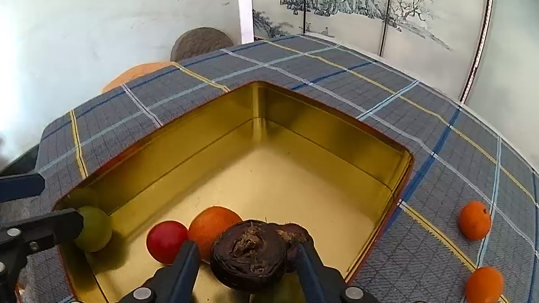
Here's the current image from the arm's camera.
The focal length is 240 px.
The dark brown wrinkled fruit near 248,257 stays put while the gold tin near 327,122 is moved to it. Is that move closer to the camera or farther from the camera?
closer
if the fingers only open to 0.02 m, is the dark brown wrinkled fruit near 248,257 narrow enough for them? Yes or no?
no
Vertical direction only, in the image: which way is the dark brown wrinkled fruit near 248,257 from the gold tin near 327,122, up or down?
down
